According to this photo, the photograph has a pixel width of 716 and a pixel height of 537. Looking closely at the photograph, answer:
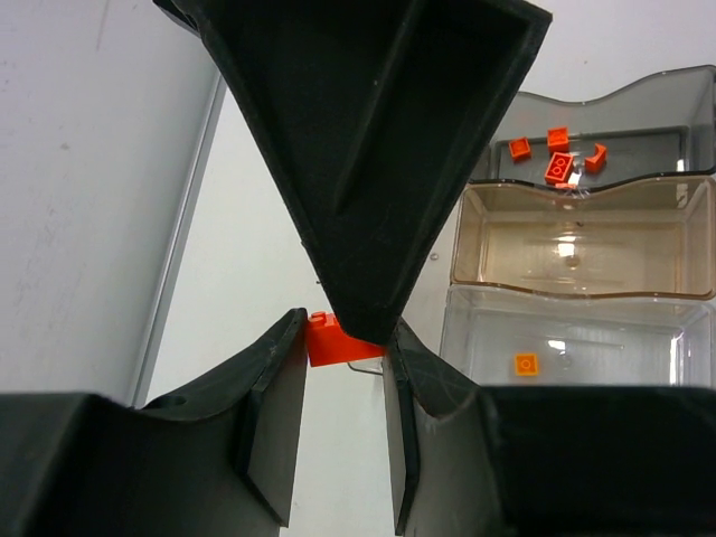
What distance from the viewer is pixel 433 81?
9.1cm

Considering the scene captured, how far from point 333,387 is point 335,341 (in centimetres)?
28.8

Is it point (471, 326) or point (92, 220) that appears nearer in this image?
point (471, 326)

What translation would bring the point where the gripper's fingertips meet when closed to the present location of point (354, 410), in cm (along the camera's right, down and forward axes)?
(-0.1, 10.7, 24.8)

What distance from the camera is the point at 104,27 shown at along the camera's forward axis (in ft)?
1.72

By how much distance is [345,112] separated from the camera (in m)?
0.09

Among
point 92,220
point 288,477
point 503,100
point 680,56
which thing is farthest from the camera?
point 92,220

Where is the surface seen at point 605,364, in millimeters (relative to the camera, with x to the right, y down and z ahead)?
(181, 66, 320)

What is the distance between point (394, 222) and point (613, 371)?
0.959 feet

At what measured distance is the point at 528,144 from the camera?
0.39 m

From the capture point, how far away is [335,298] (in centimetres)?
10.5

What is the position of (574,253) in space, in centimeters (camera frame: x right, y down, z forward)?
(17.3, -1.7, 35.2)

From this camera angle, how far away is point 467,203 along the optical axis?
345 millimetres

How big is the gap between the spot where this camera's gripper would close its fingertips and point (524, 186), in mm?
232

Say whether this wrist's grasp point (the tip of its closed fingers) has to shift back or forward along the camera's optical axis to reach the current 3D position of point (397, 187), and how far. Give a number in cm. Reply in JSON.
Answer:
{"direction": "back", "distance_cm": 5.2}

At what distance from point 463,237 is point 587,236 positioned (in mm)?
104

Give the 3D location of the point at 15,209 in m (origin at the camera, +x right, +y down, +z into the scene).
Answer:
(-0.357, -0.067, 0.445)

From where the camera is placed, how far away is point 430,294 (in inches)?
15.61

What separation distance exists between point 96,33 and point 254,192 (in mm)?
265

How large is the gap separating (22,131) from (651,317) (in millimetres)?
604

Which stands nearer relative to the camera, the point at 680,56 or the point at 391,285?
the point at 391,285

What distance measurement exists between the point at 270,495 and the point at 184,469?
4.0 cm

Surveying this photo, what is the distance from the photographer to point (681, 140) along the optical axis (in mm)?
338

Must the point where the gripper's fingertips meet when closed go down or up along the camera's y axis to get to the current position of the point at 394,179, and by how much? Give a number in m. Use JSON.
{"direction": "up", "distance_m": 0.037}

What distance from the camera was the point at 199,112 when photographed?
0.64 m

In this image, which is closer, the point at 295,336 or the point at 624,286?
the point at 295,336

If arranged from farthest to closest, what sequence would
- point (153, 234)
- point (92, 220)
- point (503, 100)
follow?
point (153, 234), point (92, 220), point (503, 100)
